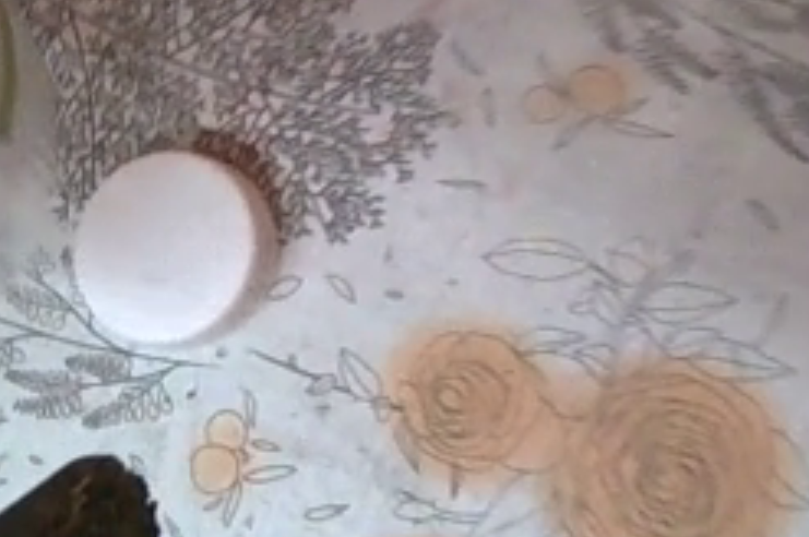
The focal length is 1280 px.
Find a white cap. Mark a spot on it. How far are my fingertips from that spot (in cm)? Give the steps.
Where the fingertips would meet: pixel (536, 507), depth ~ 9.6 cm
White cap: pixel (181, 234), depth ~ 25.4 cm
Ahead = object depth - fingertip depth = 25.4 - 9.6 = 15.8 cm
Right of the fingertips ~ -6.7 cm
Down from the fingertips ~ -0.2 cm
Distance = sqrt(ahead**2 + right**2 + down**2) = sqrt(15.8**2 + (-6.7)**2 + (-0.2)**2) = 17.2 cm
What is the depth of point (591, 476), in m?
0.243
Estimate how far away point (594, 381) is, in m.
0.248
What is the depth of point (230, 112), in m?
0.274
